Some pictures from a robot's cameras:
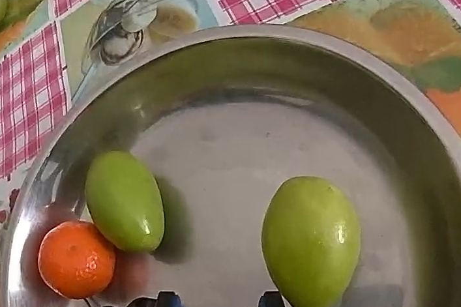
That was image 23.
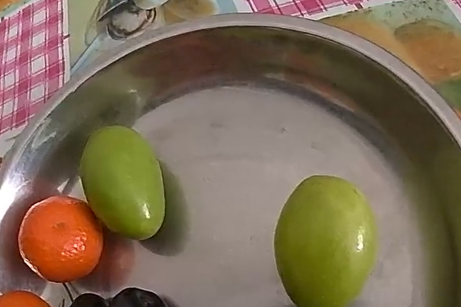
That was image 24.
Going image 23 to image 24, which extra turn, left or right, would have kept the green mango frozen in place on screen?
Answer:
right
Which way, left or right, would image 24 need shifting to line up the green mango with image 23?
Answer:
left
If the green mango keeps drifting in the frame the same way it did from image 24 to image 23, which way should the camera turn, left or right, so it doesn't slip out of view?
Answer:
left
